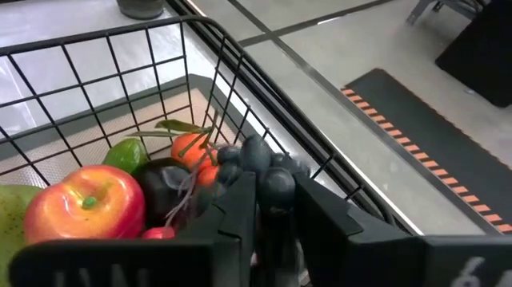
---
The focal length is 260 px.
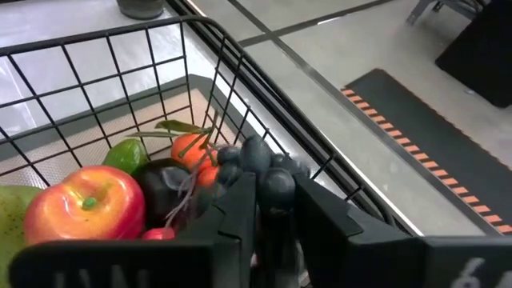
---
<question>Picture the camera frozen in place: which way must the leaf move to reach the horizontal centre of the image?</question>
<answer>right</answer>
